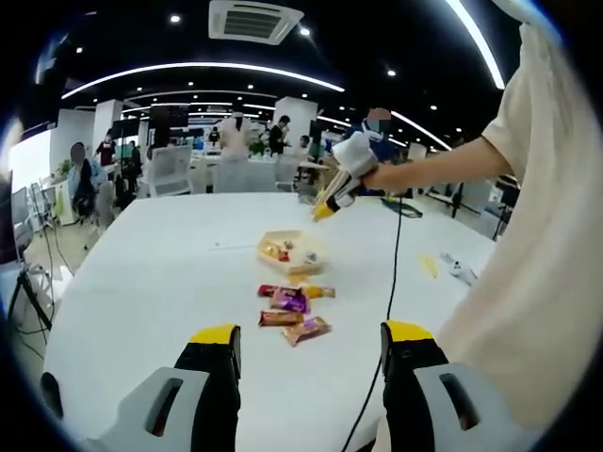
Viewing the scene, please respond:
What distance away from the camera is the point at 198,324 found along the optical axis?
30.2 centimetres

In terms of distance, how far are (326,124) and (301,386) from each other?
20.429 feet

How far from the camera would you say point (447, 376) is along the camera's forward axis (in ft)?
0.152

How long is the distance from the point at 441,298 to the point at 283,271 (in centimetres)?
46.6

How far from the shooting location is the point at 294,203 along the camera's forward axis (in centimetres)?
105.7

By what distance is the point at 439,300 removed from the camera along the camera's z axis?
1.499 ft

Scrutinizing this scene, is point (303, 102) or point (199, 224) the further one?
point (303, 102)

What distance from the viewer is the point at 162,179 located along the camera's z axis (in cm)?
155.5

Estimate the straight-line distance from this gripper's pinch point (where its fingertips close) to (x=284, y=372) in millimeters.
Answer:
216

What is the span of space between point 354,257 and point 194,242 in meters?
0.509

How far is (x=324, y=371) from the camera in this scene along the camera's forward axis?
265 mm

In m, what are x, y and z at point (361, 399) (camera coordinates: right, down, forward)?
(0.083, 0.255, 0.217)

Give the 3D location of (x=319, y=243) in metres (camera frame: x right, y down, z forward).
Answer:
(0.041, 0.036, 0.644)

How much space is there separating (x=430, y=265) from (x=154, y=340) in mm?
840

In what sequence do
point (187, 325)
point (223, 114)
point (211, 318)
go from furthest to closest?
point (223, 114)
point (211, 318)
point (187, 325)

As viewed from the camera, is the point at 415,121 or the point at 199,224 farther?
the point at 415,121

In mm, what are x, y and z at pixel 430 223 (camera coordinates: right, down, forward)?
(828, -58, 1165)

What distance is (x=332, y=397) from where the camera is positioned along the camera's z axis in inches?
8.66

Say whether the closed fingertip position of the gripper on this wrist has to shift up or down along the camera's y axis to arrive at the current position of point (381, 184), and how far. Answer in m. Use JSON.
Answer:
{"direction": "up", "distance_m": 0.145}

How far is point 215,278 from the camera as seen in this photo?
1.411ft

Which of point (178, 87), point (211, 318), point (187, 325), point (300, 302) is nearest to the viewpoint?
point (187, 325)

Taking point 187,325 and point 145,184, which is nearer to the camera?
point 187,325

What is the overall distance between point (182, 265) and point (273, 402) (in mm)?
398

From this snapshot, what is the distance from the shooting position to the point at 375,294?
46.7 cm

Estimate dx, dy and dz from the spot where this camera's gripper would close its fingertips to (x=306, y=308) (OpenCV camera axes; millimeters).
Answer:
(2, 105, 264)

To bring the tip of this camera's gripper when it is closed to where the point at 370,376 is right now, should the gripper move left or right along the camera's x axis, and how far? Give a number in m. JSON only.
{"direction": "right", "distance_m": 0.109}

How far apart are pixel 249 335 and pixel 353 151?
1.265 ft
